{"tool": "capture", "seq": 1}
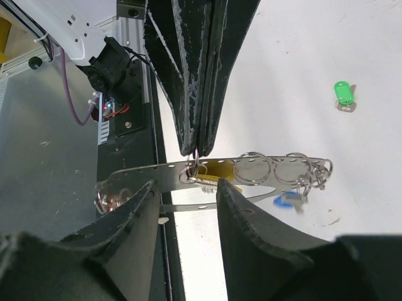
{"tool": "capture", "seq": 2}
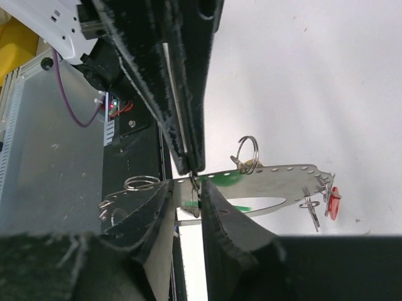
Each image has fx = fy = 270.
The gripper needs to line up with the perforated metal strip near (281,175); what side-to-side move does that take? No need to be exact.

right 64 mm

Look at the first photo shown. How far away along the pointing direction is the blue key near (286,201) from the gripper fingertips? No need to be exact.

122 mm

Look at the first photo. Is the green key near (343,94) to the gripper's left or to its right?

right

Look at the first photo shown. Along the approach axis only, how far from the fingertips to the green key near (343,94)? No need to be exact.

269 mm

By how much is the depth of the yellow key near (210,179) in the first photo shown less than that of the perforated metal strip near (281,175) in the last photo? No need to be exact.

27 mm

